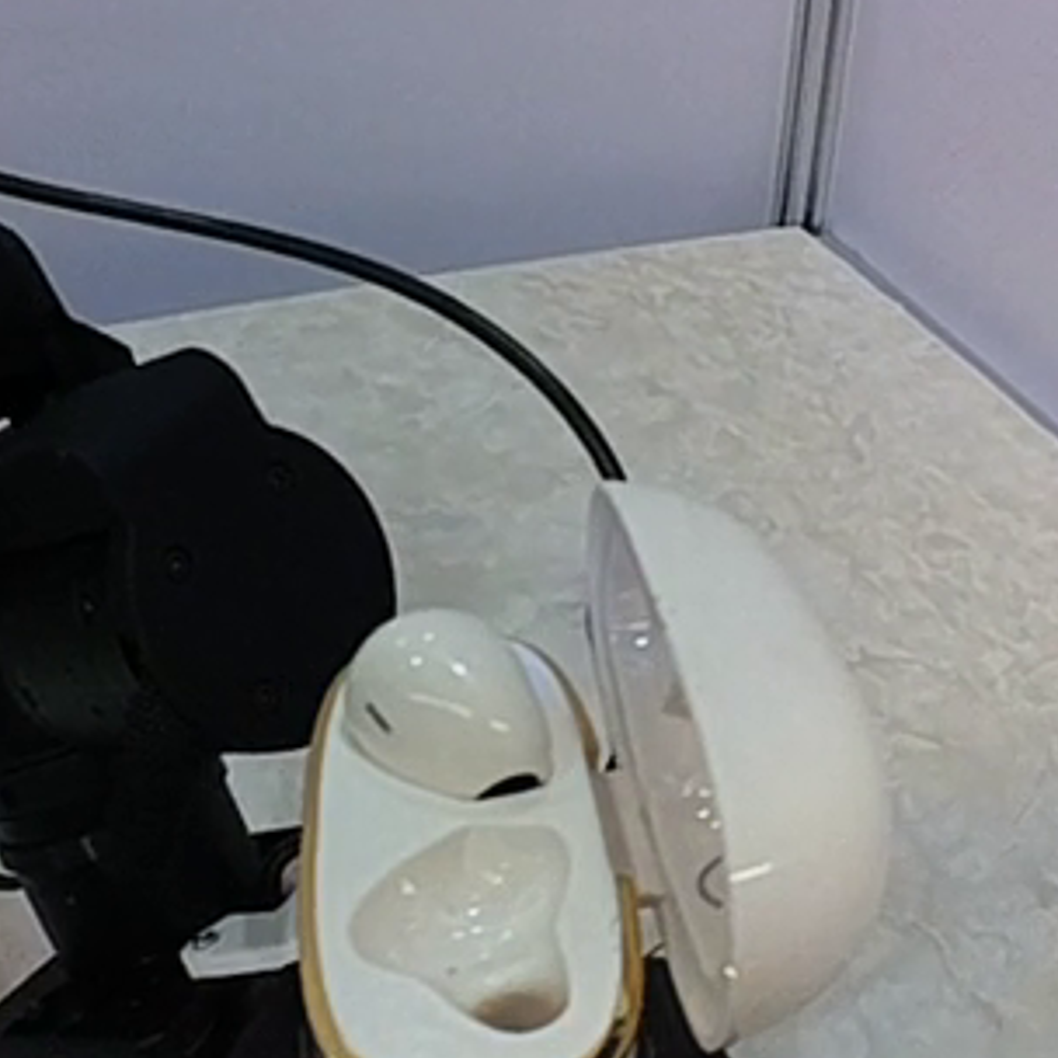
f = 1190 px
**Question:** Counting items across the picture from one side, which side, left or right, should you count from for the lid to be counted before the seated earbud seen at (443, 711)?
**Answer:** right

**Question:** To help someone find the lid, should I tell them to look left of the seated earbud seen at (443, 711) in the image?
**Answer:** no

